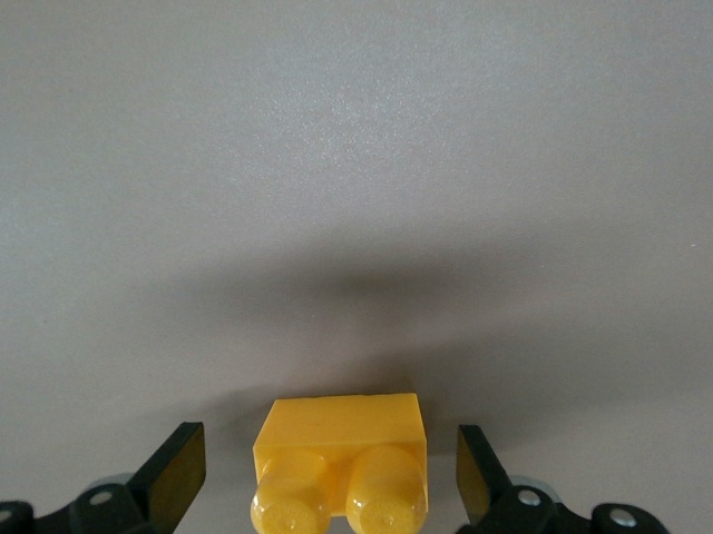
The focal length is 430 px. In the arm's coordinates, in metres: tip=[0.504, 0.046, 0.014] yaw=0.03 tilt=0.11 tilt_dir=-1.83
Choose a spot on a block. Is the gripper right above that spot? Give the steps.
Block: pixel (341, 462)
Spot straight below the gripper: (332, 434)
Gap right in the image ≈ 0.004 m
Gap up in the image ≈ -0.003 m
Image right, in the arm's axes = (cos(yaw), sin(yaw)) = (cos(0.03), sin(0.03)) = (1.000, 0.030)
Image up, in the arm's axes = (-sin(yaw), cos(yaw)) = (-0.030, 1.000)
Move = gap right × image right + gap up × image up = 0.004 × (1.000, 0.030) + (-0.003) × (-0.030, 1.000) = (0.004, -0.003) m
Goal = tip + move = (0.504, 0.046) + (0.004, -0.003) = (0.508, 0.043) m
Length of the move = √(0.004² + (-0.003)²) = 0.005 m
Lined up (within 0.02 m)? 0.005 < 0.02, so yes
